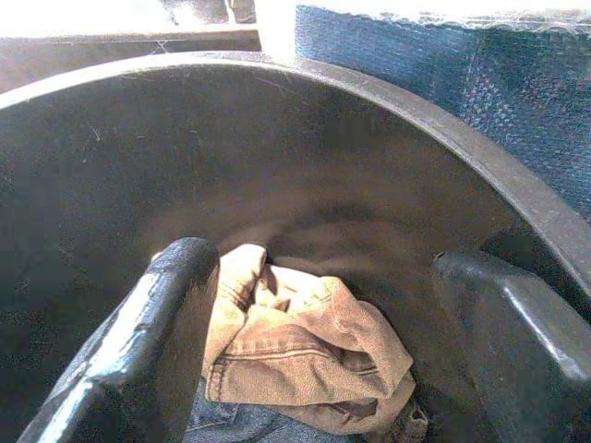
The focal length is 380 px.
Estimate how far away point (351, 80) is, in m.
0.122
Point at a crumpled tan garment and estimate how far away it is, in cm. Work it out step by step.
Position in the image: (305, 351)
Endpoints: (302, 422), (340, 279)
Size in pixels = sqrt((340 - 302)^2 + (422 - 279)^2) = 148 px
True size: about 8.1 cm
Depth = focal length * true size / size in pixels = 380 * 8.1 / 148 = 20.8 cm
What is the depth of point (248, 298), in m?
0.227
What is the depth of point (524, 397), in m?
0.065
